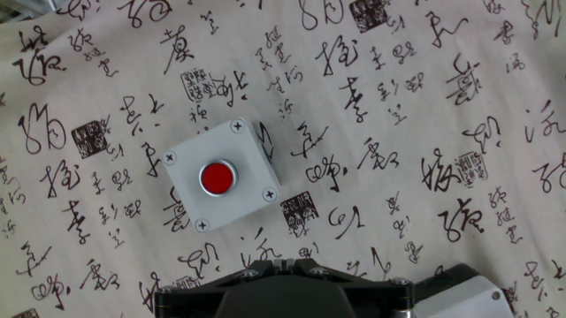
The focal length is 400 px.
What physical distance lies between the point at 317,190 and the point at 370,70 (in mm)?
128

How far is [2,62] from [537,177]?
51.2 cm

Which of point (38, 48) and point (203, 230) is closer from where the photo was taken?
point (203, 230)

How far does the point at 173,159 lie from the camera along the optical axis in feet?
1.041

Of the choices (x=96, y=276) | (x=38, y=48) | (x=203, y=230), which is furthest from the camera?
(x=96, y=276)

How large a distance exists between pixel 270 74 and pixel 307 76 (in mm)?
36

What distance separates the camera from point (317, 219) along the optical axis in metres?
0.394

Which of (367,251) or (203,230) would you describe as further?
(367,251)

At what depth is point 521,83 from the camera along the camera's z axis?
0.386 metres

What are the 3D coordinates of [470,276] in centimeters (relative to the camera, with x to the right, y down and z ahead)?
(16.9, 10.4, 37.0)

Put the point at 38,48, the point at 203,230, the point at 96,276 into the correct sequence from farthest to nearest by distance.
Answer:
the point at 96,276
the point at 38,48
the point at 203,230

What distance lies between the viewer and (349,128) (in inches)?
15.48

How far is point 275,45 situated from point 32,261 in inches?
12.95

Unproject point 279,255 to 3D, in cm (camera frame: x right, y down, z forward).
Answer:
(-0.7, 9.1, 40.0)

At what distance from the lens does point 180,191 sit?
0.318m

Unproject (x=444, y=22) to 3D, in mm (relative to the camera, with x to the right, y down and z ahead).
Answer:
(151, -136, 383)

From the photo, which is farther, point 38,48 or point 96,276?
point 96,276

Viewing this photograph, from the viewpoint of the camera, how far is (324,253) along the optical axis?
1.318ft

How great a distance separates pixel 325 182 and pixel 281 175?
44mm

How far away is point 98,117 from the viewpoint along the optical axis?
0.399 metres

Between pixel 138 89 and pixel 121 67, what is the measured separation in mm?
27

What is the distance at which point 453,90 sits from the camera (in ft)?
1.270

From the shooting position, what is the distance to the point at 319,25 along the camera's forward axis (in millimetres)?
387
